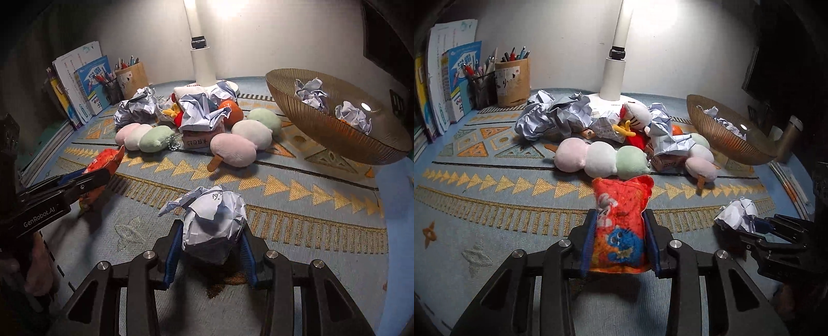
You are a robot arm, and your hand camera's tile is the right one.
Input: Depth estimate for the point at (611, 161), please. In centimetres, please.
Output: around 18.1 cm
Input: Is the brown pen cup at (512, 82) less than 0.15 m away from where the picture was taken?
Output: no
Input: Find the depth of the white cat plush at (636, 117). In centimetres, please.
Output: around 22.7 cm
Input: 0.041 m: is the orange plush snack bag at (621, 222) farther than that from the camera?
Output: yes
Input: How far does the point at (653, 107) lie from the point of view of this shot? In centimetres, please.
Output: around 27.5 cm
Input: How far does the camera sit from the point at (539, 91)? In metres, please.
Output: around 0.254 m
